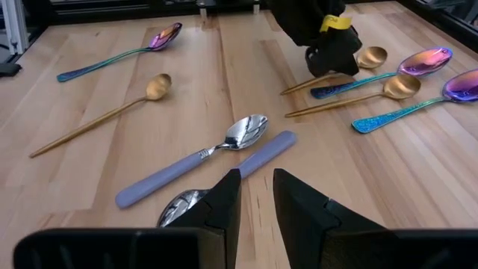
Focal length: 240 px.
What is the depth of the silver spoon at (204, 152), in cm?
23.1
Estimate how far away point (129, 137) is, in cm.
27.4
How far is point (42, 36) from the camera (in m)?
0.45
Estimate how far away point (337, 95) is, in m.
0.32
